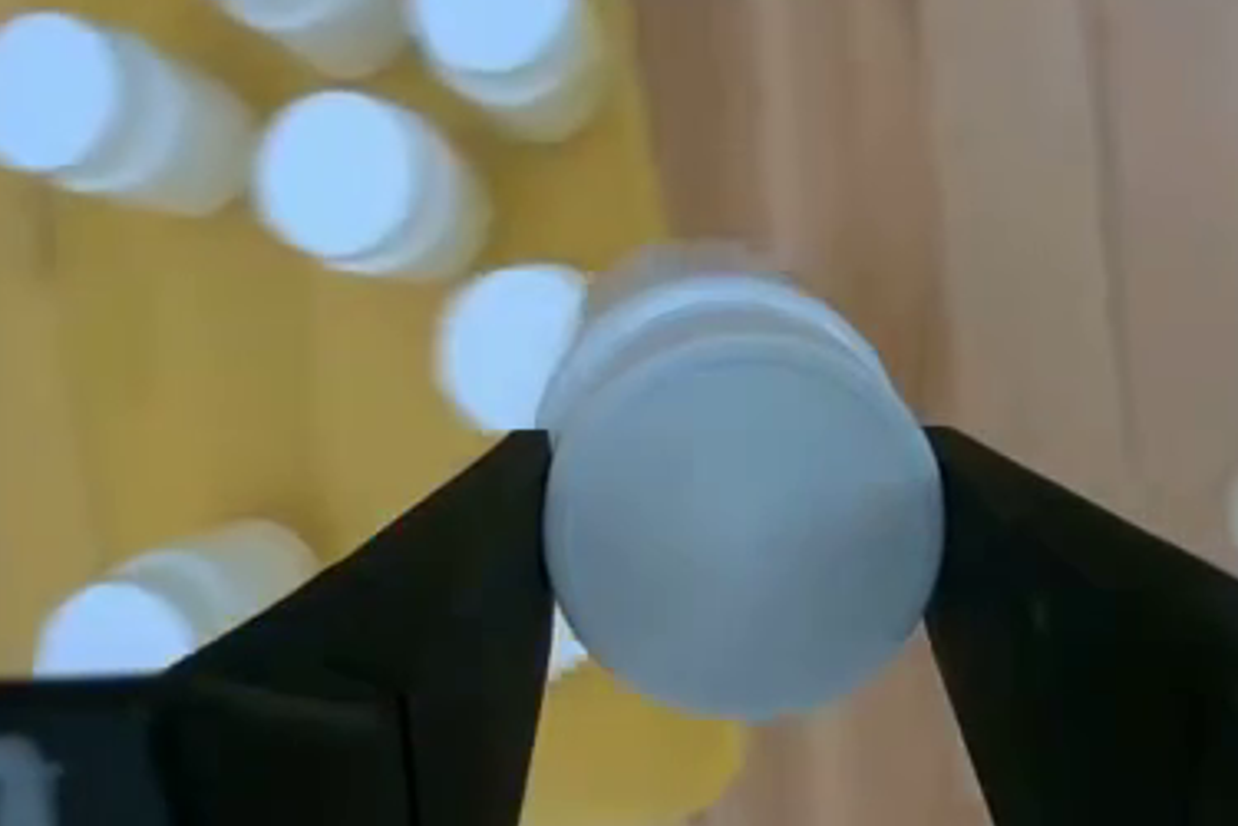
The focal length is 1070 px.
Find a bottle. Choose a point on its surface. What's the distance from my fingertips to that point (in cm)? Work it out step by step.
Where the fingertips would meet: at (748, 483), depth ≈ 11.0 cm
Bottle: at (94, 117), depth ≈ 23.4 cm
Forward = object depth − fingertip depth = 23.4 − 11.0 = 12.4 cm
Right of the fingertips ≈ -13.2 cm
Down from the fingertips ≈ -5.8 cm
Total distance = √(forward² + right² + down²) = √(12.4² + (-13.2)² + (-5.8)²) = 19.0 cm
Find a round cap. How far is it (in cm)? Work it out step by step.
Position in the image: (41, 74)
Edge pixels: (46, 14), (46, 170)
Apparent size = 170 − 14 = 156 px
Real size ≈ 3.5 cm
Distance from the camera = focal length × real size ÷ apparent size = 1070 × 3.5 ÷ 156 = 24.0 cm
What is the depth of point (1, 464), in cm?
30.4
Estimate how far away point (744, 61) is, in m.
0.30
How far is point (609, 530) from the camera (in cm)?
9.3
